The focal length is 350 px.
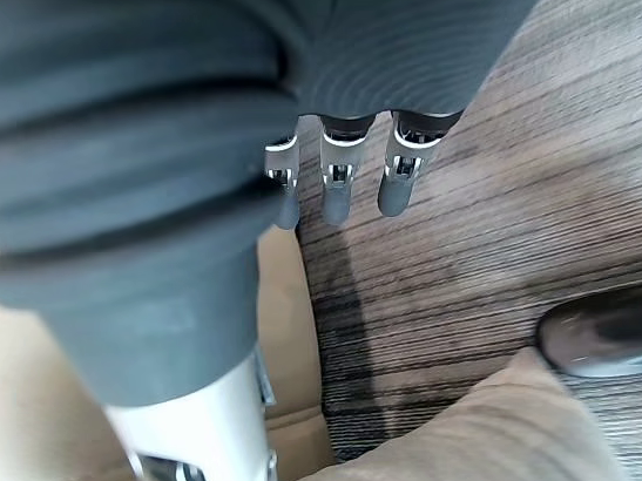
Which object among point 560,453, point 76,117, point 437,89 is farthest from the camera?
point 560,453

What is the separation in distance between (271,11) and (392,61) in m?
0.032

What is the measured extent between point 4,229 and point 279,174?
11.2 centimetres

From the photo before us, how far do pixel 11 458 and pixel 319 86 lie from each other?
0.625 ft

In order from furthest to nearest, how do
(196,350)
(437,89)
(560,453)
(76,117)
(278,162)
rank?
(560,453) → (278,162) → (437,89) → (196,350) → (76,117)

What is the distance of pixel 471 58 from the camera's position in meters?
0.079

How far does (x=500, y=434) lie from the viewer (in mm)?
239

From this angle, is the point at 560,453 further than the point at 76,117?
Yes

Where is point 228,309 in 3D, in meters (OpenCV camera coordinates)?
(-0.017, 0.012, 0.063)

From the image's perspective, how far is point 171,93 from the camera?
0.149ft

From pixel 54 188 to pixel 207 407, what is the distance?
45 millimetres

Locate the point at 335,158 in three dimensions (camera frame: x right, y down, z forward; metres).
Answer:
(0.006, -0.036, 0.159)

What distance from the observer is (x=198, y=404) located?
6.4 cm

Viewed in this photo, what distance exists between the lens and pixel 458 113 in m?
0.113

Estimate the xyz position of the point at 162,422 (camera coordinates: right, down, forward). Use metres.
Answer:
(-0.028, 0.033, 0.062)

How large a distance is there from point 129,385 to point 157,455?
0.053 ft

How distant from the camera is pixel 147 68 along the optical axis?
0.042 meters

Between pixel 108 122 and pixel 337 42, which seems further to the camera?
pixel 337 42

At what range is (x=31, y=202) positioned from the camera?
0.141 ft

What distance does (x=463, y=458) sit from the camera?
0.721 feet

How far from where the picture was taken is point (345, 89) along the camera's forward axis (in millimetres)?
81

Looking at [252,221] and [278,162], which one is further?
[278,162]

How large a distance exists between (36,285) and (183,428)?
35 mm
